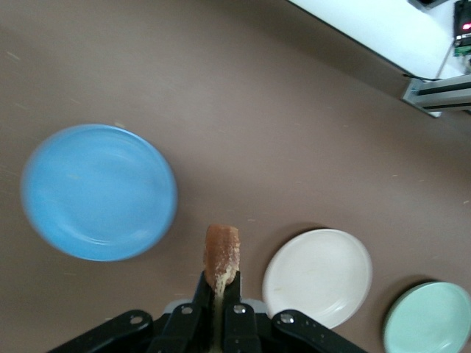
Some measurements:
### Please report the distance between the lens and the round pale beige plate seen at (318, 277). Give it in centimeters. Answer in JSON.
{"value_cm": 51.7}

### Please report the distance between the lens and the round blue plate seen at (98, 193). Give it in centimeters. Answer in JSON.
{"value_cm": 42.0}

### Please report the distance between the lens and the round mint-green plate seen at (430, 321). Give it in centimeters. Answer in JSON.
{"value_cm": 58.0}

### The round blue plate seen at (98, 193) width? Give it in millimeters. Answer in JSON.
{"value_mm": 222}

